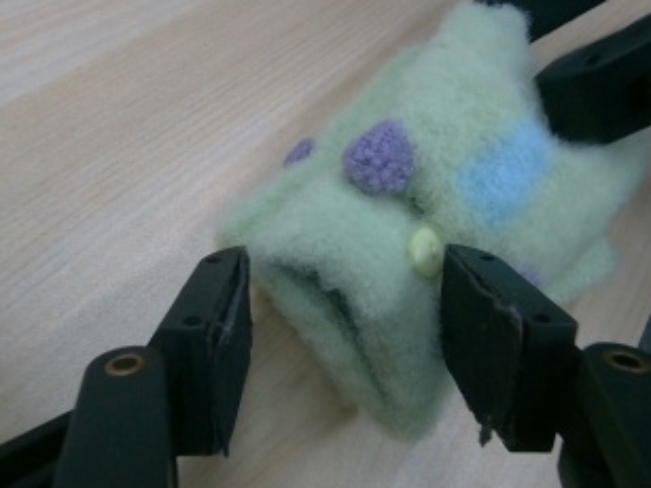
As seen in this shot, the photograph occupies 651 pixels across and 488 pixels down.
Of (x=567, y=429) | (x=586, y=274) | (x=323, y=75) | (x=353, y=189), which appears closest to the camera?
(x=567, y=429)

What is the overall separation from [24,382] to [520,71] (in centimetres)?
13.9

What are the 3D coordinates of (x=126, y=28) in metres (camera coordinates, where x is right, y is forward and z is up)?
(-0.065, 0.148, 0.070)

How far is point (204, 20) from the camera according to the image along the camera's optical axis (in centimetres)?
16.0

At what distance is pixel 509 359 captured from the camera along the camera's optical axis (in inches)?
2.74

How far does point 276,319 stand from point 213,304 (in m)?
0.049

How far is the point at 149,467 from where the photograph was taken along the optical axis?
0.047m

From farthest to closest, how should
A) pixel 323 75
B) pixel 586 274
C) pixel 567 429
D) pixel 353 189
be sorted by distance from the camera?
pixel 323 75 → pixel 586 274 → pixel 353 189 → pixel 567 429

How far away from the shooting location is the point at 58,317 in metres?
0.107

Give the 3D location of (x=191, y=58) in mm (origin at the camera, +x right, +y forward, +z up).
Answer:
(-44, 151, 61)

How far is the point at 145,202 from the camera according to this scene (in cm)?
12.5

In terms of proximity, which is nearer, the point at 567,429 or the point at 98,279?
the point at 567,429

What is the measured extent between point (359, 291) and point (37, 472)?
5.7cm

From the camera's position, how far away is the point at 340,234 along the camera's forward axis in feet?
0.290

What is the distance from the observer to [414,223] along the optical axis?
0.098 m

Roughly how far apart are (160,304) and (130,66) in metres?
0.078

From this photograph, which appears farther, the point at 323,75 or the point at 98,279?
the point at 323,75

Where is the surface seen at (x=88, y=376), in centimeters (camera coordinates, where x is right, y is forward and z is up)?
(-3.2, 6.1, -1.8)

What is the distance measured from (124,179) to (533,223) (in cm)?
10.7

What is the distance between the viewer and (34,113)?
127 millimetres

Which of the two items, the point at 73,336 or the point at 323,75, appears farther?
the point at 323,75

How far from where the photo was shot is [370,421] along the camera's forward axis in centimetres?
11.8

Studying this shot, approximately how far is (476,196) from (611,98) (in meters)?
0.039
